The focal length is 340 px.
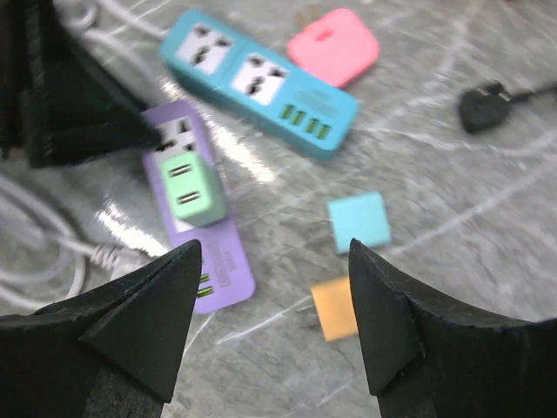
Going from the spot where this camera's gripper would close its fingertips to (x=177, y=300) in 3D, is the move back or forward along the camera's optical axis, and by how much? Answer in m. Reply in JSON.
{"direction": "back", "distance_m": 0.030}

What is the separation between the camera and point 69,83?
0.187 metres

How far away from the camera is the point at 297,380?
0.271 m

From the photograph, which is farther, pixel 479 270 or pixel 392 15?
pixel 392 15

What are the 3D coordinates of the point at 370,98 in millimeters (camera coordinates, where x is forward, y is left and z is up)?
(298, -74, 94)

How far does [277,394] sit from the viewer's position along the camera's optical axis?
27.0 centimetres

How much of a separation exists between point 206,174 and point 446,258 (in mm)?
207

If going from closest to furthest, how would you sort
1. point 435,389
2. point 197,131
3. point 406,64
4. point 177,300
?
point 435,389, point 177,300, point 197,131, point 406,64

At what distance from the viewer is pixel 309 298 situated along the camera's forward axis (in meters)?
0.278

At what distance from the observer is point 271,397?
0.269m

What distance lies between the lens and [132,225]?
0.916ft

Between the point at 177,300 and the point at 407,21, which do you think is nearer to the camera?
the point at 177,300

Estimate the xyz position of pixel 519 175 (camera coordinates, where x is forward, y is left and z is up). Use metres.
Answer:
(0.295, -0.204, 0.028)

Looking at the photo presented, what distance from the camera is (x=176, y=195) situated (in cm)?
20.6

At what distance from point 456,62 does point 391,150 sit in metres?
0.103

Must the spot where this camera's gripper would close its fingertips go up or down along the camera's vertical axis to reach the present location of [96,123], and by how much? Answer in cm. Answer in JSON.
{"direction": "up", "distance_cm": 7.0}

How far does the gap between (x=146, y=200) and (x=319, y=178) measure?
14.5cm

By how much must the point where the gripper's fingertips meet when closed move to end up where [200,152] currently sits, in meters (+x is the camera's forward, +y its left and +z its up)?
(0.107, 0.058, 0.059)

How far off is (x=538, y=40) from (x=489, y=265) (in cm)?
21.0

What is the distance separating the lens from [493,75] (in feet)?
0.998

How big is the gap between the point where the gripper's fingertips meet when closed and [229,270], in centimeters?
10.9

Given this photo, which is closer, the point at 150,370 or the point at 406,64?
the point at 150,370

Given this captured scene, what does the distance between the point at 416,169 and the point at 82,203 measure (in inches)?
11.07

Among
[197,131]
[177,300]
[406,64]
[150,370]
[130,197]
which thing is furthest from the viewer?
[406,64]

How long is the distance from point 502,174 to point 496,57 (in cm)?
10.8

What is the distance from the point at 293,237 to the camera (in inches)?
11.13

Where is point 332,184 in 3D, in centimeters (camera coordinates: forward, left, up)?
(28.9, -4.0, 1.9)
